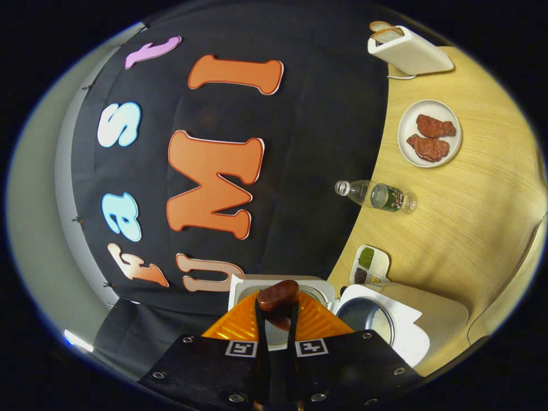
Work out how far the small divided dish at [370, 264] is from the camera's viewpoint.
48.4 cm

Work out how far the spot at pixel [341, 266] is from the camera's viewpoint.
66.4 cm

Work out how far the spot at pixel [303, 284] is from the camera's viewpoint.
32.1 cm

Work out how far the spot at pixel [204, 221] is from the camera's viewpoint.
60.3 cm

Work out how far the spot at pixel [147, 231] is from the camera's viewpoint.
60.4 cm

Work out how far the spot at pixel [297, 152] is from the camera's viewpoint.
52.8 cm

